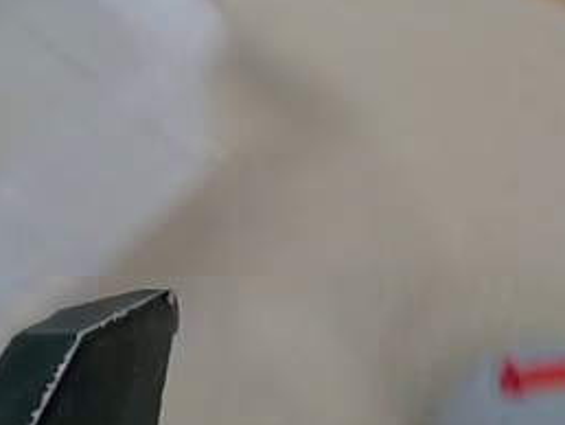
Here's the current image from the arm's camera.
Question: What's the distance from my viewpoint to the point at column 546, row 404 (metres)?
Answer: 0.168 m

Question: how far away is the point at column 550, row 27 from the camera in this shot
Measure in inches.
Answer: 9.1 in

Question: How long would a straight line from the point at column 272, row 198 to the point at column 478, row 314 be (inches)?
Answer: 2.1 in

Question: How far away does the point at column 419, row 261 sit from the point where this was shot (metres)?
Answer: 0.189 m

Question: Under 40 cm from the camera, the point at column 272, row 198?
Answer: Yep

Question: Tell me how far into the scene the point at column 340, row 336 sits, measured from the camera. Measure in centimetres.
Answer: 18.0 cm

